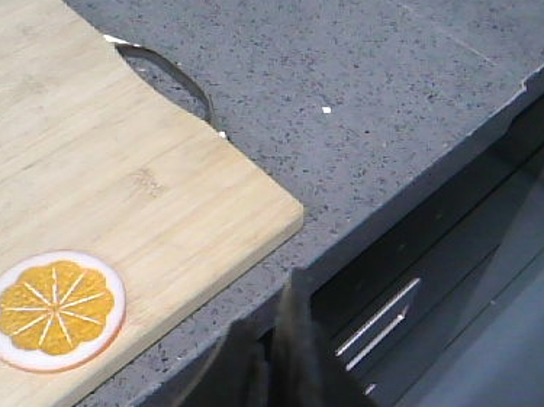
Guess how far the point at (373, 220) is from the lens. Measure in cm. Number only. 37.4
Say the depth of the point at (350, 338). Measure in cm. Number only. 57.4
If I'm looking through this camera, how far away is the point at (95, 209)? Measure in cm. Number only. 34.7
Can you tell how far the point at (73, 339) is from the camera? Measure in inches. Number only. 12.0
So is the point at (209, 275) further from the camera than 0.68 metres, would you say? No
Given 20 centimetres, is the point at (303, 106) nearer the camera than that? No
